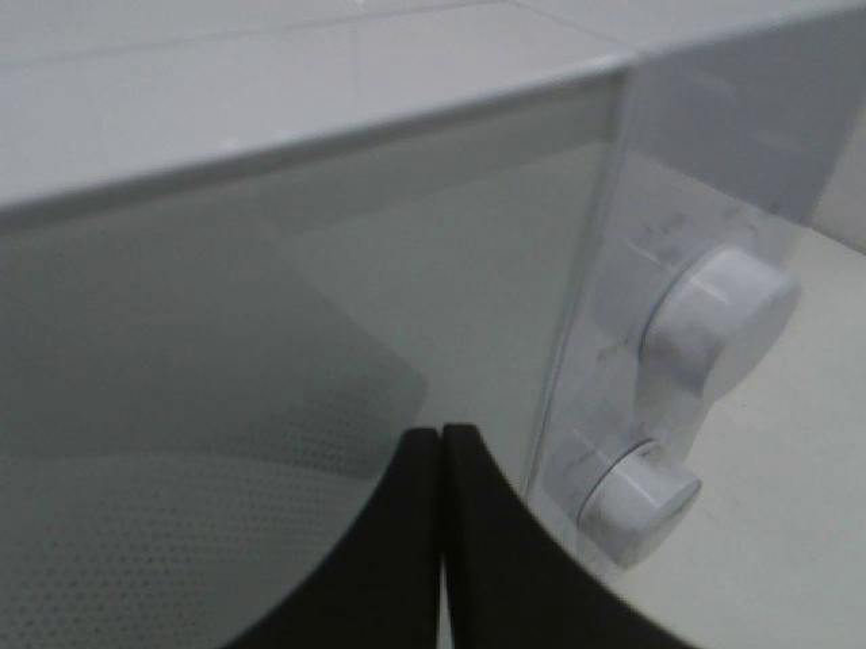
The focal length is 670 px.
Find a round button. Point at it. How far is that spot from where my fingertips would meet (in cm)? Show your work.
Where the fingertips would meet: at (430, 470), depth ~ 12.1 cm
Round button: at (647, 492), depth ~ 20.3 cm
Forward = object depth - fingertip depth = 20.3 - 12.1 = 8.2 cm
Right of the fingertips ~ 6.6 cm
Down from the fingertips ~ 2.8 cm
Distance = sqrt(forward**2 + right**2 + down**2) = sqrt(8.2**2 + 6.6**2 + 2.8**2) = 10.9 cm
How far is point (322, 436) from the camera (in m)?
0.11
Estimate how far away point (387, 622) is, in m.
0.07
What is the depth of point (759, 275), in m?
0.17
